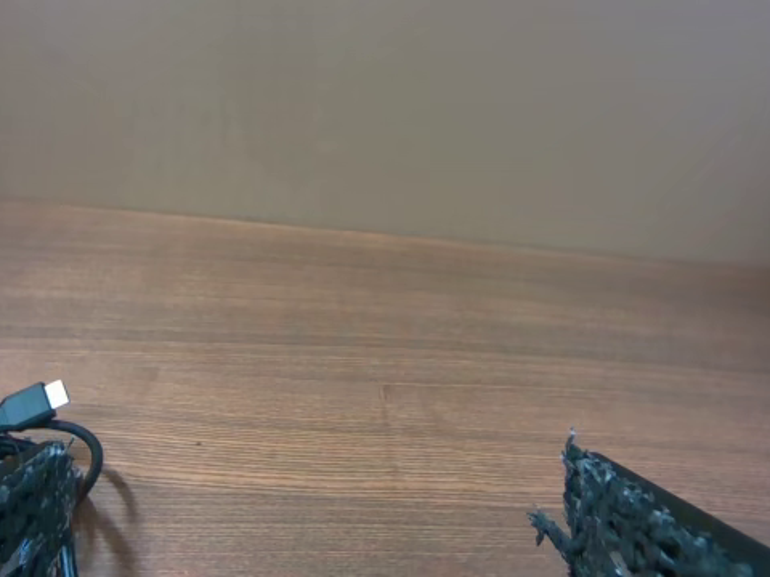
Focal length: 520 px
What is the remaining forward travel for the fingers to reach the plug seen at (x=53, y=393)? Roughly is fine. Say it as you would aloud.
sixteen centimetres
If you want to line up with the plug seen at (x=53, y=393), is it a left or a right move?
left
